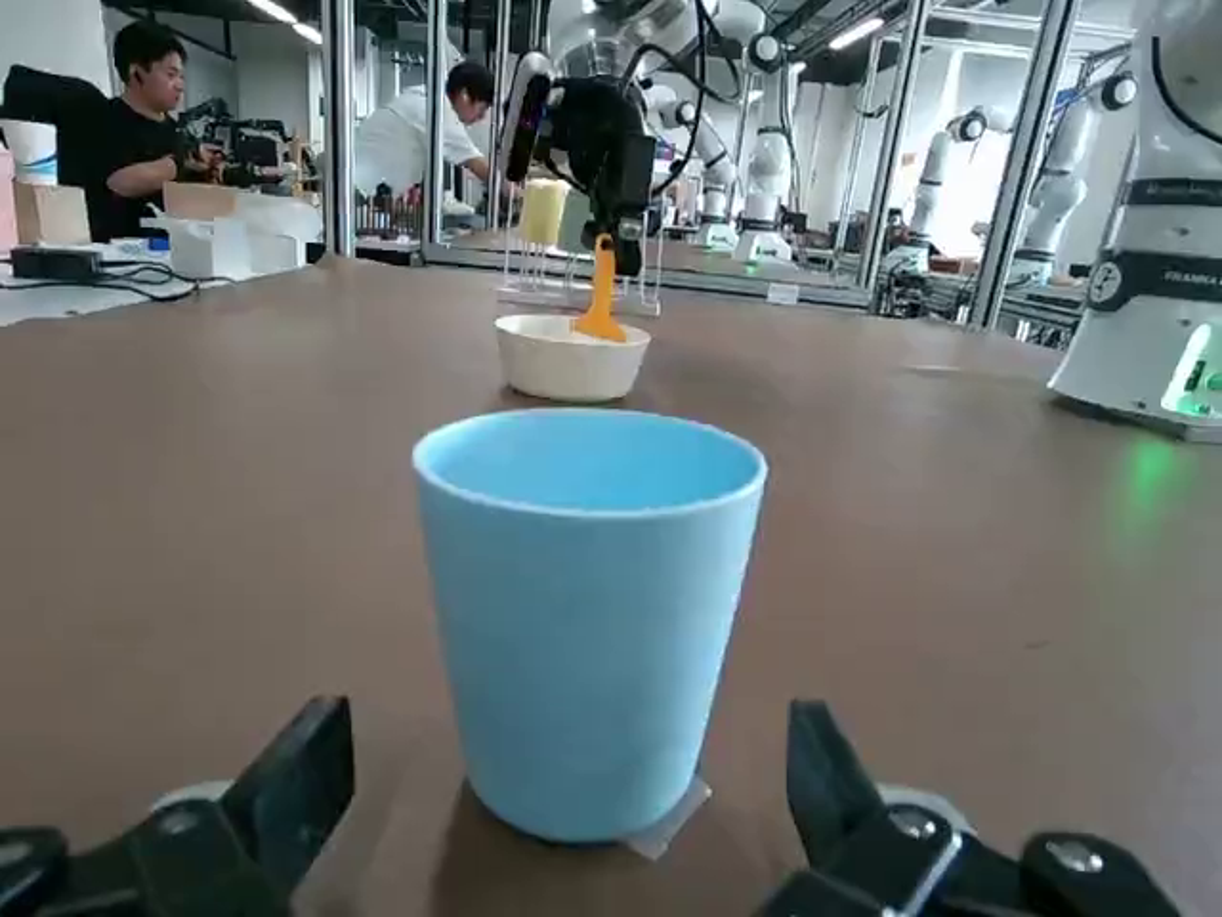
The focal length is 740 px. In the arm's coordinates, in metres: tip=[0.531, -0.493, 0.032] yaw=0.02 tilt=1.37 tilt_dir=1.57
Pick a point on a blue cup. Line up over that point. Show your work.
Blue cup: pixel (587, 619)
Where the gripper would land: (564, 835)
Gap right in the picture ≈ 0.001 m
Gap up in the picture ≈ -0.013 m, ignoring height (the point only appears above the landing spot because of the viewpoint)
Picture right, in the arm's axes = (cos(yaw), sin(yaw)) = (cos(0.02), sin(0.02)) = (1.000, 0.020)
Picture up, in the arm's axes = (-sin(yaw), cos(yaw)) = (-0.020, 1.000)
Move = gap right × picture right + gap up × picture up = 0.001 × (1.000, 0.020) + (-0.013) × (-0.020, 1.000) = (0.001, -0.013) m
New position = tip + move = (0.531, -0.493) + (0.001, -0.013) = (0.532, -0.506) m
Length of the move = √(0.001² + (-0.013)²) = 0.013 m
Lined up before the move (within 0.02 m)? 0.013 < 0.02, so yes
